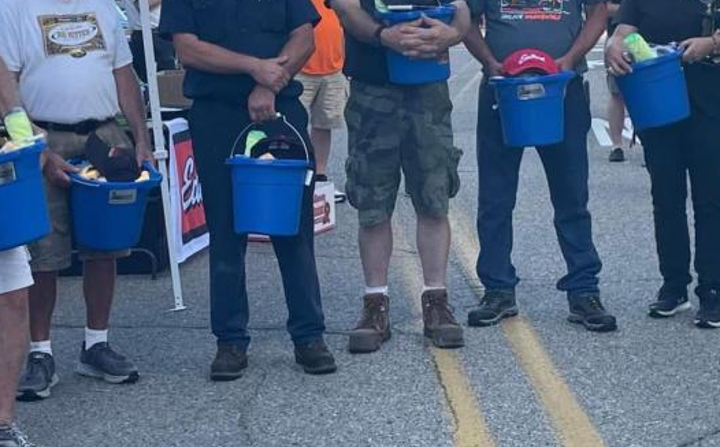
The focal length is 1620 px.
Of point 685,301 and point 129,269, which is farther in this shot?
point 129,269

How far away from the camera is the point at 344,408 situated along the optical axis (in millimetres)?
6222

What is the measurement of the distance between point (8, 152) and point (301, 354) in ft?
6.51

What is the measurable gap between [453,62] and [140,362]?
27.6m

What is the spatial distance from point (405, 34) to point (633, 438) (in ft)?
6.70

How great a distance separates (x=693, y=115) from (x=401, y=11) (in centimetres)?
159

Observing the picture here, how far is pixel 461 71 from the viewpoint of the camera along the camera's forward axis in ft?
101

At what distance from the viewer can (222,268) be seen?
22.3 ft

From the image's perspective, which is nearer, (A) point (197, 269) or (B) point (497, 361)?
(B) point (497, 361)

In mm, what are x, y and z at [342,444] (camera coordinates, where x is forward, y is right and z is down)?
(5696, -61, 778)

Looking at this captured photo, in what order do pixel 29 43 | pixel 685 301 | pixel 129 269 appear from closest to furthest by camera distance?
pixel 29 43 → pixel 685 301 → pixel 129 269

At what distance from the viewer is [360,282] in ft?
29.4

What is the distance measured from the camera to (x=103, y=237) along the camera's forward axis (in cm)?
649

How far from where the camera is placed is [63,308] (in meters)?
8.56

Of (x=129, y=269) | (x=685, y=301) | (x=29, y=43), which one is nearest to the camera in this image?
(x=29, y=43)

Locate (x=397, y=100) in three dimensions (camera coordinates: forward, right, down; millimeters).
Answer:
(7167, 166, -546)

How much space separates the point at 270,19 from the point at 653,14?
196 cm

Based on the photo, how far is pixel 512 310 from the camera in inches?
307

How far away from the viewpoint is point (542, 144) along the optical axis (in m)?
7.30

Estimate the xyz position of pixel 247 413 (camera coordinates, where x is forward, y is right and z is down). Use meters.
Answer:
(6.20, -0.43, 0.73)

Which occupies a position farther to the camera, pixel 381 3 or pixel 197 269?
pixel 197 269

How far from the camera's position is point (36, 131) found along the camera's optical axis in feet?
19.8

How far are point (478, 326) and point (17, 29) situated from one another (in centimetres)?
259
